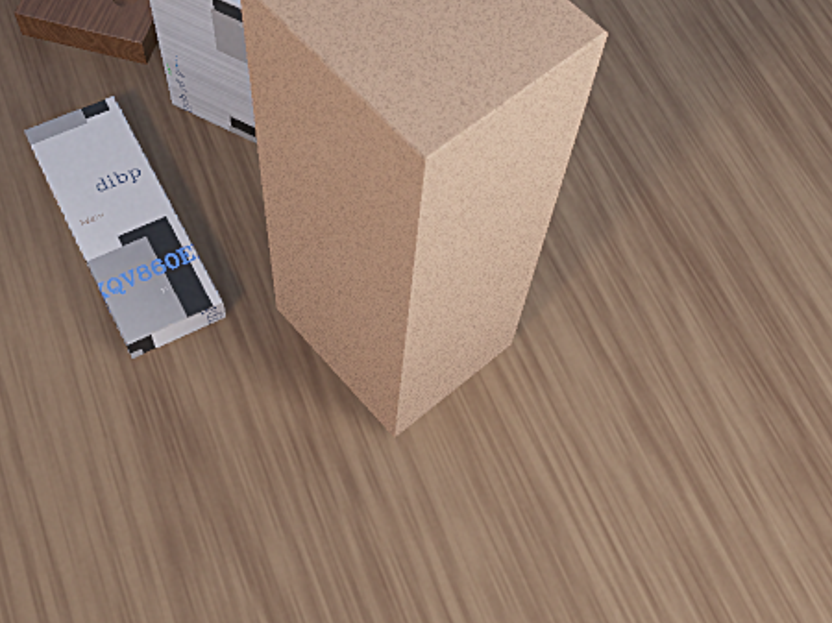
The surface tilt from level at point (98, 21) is 1 deg.
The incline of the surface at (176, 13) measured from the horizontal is 90 deg.
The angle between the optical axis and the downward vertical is 27 deg.
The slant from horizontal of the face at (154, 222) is 0 deg.
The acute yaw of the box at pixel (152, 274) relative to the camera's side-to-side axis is 61 deg.
